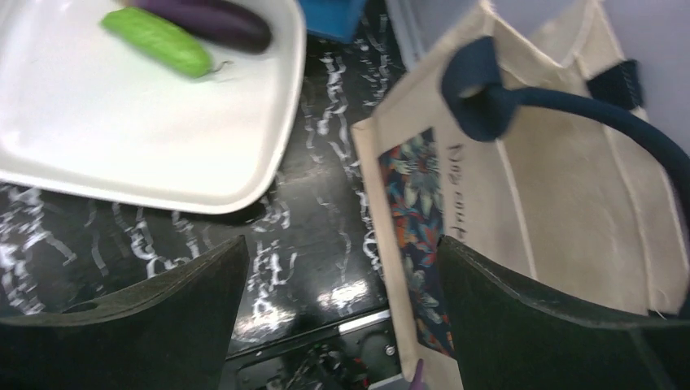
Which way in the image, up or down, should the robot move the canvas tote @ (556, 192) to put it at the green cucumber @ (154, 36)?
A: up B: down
A: up
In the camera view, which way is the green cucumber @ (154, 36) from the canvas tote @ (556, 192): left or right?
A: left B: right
A: left
